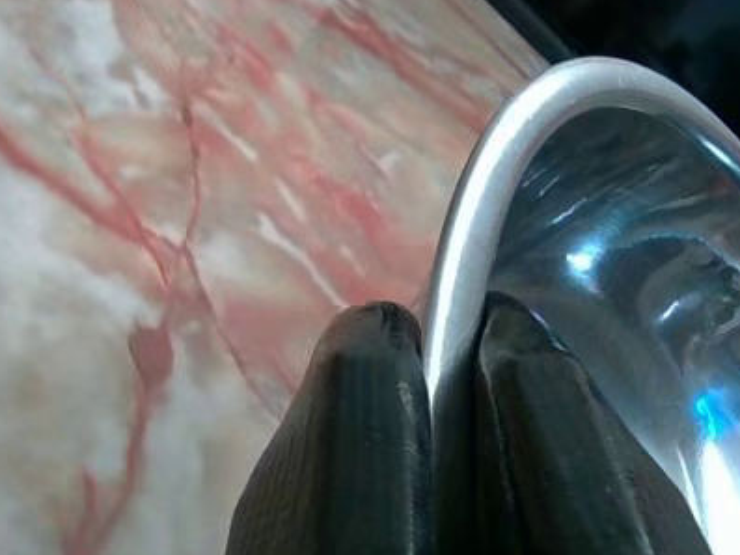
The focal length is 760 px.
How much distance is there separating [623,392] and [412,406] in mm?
136

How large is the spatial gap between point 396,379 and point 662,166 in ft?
0.398

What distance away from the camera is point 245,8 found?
419 millimetres

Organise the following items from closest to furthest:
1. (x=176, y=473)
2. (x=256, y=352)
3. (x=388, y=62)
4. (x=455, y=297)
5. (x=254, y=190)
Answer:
(x=455, y=297)
(x=176, y=473)
(x=256, y=352)
(x=254, y=190)
(x=388, y=62)

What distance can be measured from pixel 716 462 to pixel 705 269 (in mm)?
54

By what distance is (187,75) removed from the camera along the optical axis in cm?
33.3

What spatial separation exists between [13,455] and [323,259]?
0.158 metres

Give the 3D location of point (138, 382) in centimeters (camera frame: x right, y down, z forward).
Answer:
(-6.4, 2.9, 21.2)

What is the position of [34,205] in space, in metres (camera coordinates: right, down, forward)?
(-0.101, -0.022, 0.229)

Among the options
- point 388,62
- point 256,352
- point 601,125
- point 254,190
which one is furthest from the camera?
point 388,62

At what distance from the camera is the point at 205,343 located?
0.239 m

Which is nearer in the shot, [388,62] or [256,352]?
[256,352]

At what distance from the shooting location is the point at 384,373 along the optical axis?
7.3 centimetres

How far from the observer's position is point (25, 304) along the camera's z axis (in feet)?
0.669

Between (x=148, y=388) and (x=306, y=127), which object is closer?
(x=148, y=388)

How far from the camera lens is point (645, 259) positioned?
0.608 feet

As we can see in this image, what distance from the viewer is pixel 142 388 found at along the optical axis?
211mm

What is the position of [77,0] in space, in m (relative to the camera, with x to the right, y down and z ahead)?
(-0.121, -0.114, 0.312)

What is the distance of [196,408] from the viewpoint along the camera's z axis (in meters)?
0.219

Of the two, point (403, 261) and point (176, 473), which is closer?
point (176, 473)

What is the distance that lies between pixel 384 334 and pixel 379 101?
39.8 centimetres

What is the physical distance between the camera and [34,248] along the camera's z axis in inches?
8.59

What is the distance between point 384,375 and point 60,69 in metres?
0.250
